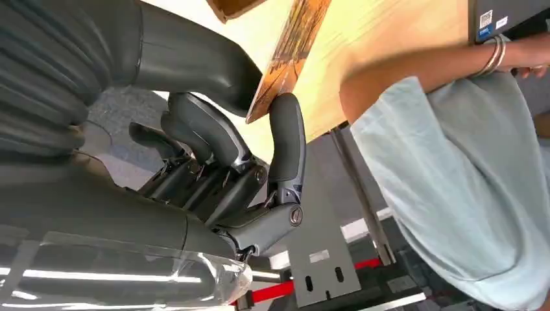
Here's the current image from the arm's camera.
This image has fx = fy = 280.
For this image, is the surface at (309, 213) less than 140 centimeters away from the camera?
yes
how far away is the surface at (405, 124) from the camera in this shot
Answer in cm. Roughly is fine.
33 centimeters
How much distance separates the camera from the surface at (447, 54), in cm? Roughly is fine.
43 centimeters
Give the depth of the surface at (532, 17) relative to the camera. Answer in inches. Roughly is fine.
16 inches
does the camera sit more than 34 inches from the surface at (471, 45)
no
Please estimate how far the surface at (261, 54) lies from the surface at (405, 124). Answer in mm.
201 millimeters
